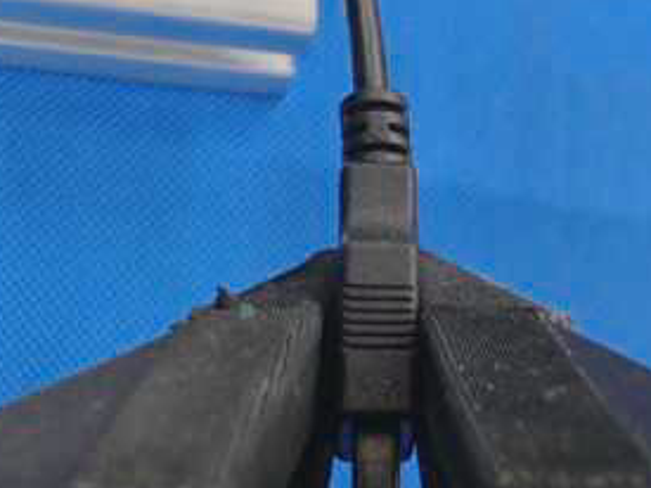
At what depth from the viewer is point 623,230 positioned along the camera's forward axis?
0.266 m

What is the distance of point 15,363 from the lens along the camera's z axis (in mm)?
237

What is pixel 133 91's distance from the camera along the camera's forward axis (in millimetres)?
254

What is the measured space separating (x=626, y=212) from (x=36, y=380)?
10.7cm

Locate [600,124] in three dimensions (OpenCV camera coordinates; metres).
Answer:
(0.050, -0.022, 0.271)

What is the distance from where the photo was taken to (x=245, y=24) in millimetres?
235

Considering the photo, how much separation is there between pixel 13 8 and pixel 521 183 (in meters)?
0.092

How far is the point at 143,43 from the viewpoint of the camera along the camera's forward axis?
0.243 metres

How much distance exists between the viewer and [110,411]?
9.4cm

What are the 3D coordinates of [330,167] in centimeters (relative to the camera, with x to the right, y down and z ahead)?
(0.1, -1.3, 25.8)

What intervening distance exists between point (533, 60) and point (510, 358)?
0.168 m

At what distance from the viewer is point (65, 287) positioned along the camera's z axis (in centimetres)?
24.2

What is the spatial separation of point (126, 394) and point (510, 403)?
25 mm

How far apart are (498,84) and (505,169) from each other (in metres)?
0.016

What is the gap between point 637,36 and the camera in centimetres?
27.8

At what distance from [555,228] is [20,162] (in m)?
0.092

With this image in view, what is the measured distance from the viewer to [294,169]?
25.6cm

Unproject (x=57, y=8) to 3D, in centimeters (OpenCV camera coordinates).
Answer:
(-4.1, -3.6, 23.1)
